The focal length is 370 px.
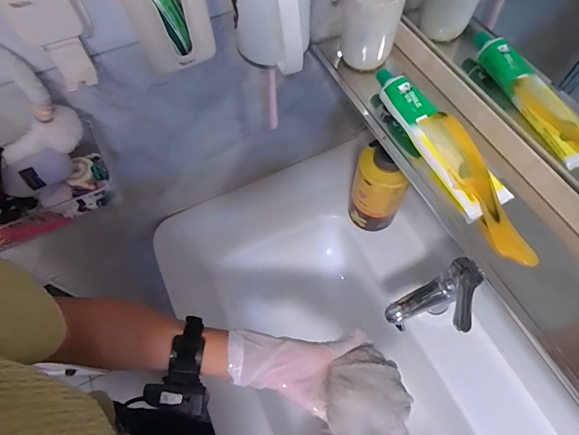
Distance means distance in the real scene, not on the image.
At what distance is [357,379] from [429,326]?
300mm

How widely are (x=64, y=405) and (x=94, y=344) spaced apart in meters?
0.077

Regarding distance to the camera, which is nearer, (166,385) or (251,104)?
(166,385)

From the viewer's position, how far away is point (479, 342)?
0.621 metres

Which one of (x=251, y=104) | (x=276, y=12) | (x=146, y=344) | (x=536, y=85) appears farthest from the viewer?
(x=251, y=104)

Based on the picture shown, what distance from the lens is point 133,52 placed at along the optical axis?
1.421 feet

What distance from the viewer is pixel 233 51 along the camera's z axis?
48.7cm

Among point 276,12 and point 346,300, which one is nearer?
point 276,12

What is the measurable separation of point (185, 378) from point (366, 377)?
0.207 m

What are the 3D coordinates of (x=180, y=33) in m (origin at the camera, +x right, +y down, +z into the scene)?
(-0.111, -0.186, 0.375)

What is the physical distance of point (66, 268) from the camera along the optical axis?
69.0 centimetres

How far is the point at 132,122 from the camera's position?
51.2cm

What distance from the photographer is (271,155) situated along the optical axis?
708 millimetres

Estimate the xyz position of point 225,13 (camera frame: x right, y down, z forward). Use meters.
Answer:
(-0.078, -0.245, 0.445)

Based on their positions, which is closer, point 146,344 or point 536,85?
point 146,344

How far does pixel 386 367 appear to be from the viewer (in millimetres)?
435

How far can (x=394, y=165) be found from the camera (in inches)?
21.82

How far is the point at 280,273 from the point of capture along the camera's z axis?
690 millimetres

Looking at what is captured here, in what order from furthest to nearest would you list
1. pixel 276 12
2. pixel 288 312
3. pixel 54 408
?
pixel 288 312, pixel 276 12, pixel 54 408

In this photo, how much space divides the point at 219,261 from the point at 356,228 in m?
0.263

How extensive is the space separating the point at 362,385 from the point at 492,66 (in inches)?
16.63

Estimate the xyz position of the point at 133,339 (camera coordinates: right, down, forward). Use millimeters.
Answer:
(-164, 129, 388)

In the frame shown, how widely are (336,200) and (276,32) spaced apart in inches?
15.44
